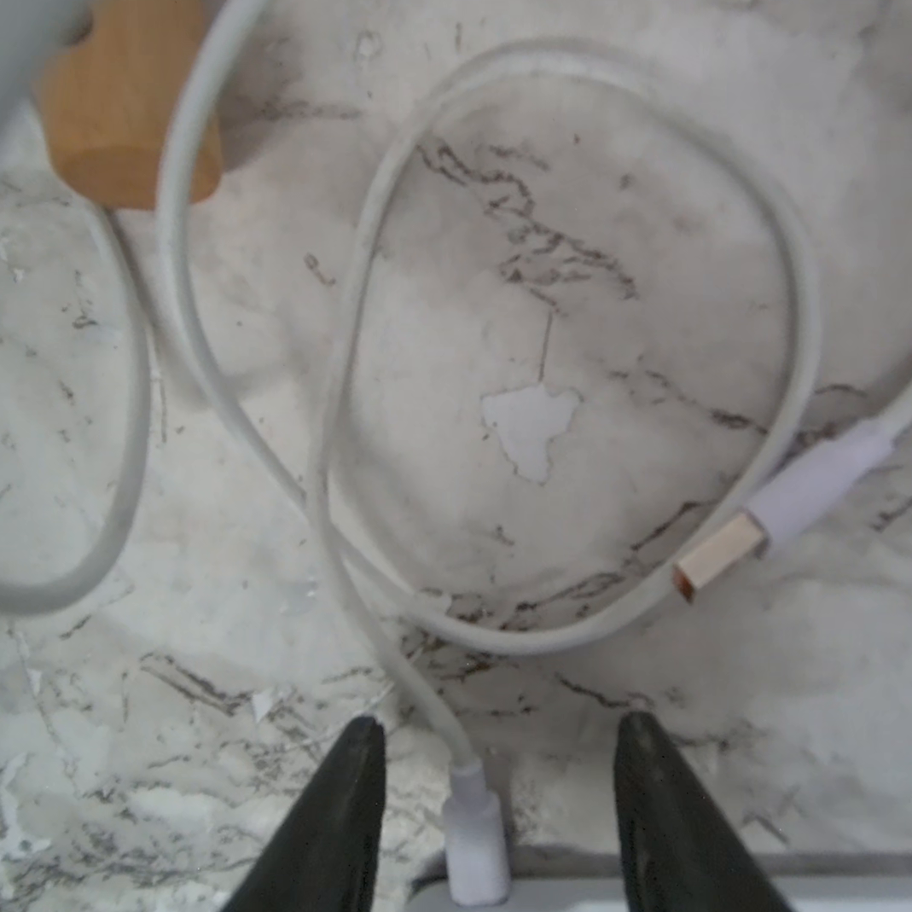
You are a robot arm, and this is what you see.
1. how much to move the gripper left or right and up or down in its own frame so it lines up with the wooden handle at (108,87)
0.051 metres left, 0.092 metres up
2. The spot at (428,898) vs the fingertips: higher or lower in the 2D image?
Lower
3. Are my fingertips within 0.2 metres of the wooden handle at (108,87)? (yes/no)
Yes
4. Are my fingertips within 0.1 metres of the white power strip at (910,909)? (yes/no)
Yes
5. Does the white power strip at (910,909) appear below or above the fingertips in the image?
Below
